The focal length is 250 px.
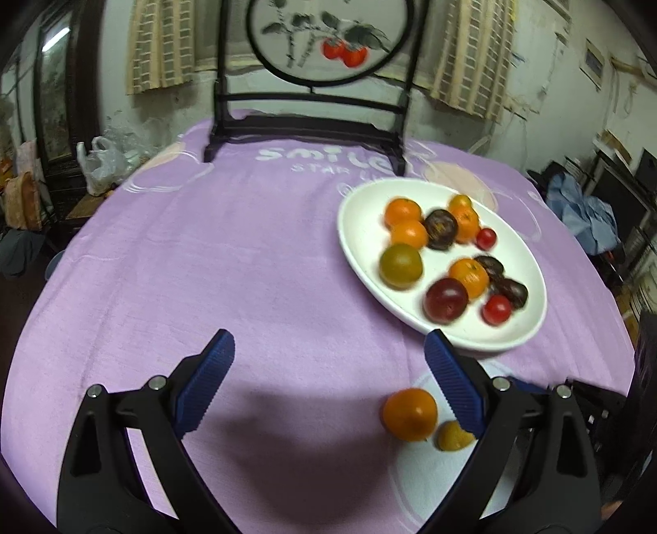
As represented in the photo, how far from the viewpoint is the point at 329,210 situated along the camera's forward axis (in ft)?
0.98

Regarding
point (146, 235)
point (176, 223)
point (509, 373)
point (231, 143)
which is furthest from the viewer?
point (231, 143)

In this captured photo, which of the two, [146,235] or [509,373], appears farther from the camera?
[146,235]

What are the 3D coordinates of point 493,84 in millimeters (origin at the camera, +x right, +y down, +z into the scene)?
(644, -687, 644)

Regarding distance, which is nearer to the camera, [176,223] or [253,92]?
[176,223]

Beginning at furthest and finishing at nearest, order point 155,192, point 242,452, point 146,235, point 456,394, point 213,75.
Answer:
point 213,75, point 155,192, point 146,235, point 242,452, point 456,394

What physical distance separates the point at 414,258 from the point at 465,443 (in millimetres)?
153

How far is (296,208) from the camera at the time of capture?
294 mm

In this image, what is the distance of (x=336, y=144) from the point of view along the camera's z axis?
0.45 metres

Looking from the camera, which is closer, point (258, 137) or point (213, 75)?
point (258, 137)

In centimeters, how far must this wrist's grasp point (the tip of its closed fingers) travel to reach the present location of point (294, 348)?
6.1

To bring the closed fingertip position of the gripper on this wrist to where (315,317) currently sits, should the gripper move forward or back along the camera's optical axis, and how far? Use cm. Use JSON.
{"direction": "forward", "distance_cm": 6.9}

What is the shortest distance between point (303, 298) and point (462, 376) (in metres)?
0.15

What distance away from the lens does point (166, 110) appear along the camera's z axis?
84.6cm

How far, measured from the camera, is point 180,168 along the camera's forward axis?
33.7cm

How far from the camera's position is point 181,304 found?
0.18 metres

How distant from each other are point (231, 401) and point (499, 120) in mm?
1193

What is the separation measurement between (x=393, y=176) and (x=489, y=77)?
801mm

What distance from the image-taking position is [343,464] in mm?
122

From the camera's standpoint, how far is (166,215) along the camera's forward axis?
0.26 metres

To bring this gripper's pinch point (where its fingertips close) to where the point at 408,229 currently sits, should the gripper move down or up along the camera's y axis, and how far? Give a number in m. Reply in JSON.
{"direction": "up", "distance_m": 0.065}

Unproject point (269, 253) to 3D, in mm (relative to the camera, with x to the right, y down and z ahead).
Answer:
(-58, -7, 241)

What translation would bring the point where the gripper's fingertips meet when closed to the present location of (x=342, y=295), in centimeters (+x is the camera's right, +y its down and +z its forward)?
(1.2, -0.4, 8.6)

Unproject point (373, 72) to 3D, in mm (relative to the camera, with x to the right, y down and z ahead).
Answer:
(72, -301, 319)

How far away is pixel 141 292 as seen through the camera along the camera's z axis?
0.18m

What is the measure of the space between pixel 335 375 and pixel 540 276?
0.26m

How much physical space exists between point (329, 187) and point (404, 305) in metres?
0.20
